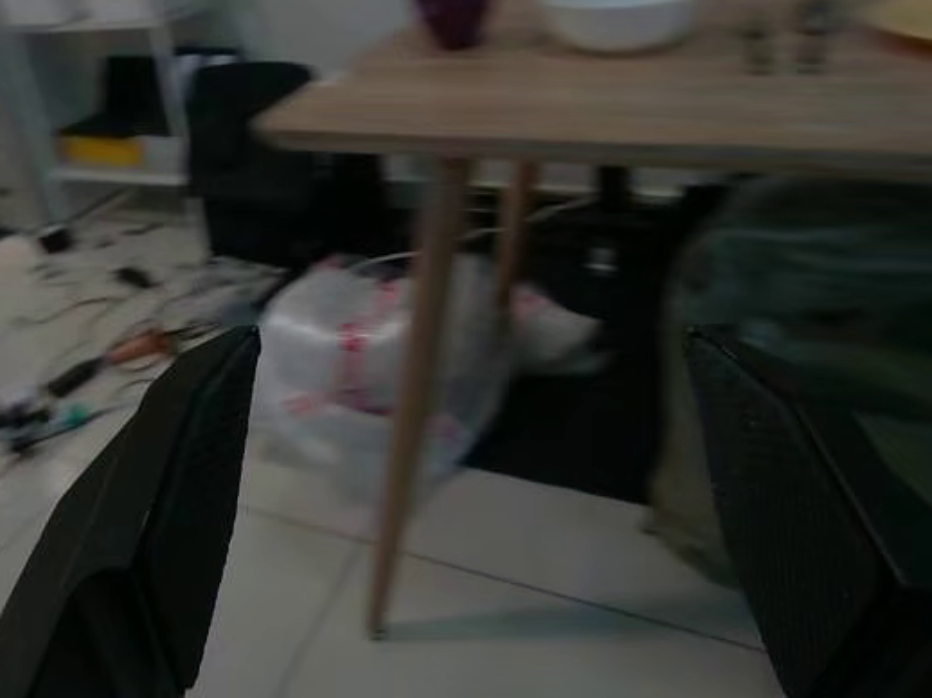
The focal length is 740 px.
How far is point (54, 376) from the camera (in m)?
1.473
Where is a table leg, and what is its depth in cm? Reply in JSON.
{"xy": [439, 216], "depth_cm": 69.2}
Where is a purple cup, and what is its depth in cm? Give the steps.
Pixel: (452, 4)
Endpoints: (418, 11), (486, 11)
Size in the image = 486 - 418 = 68 px
True size ≈ 6.8 cm
Depth = focal length · true size / size in the image = 740 · 6.8 / 68 = 74.0 cm
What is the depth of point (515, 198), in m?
1.110
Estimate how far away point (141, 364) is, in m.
1.490
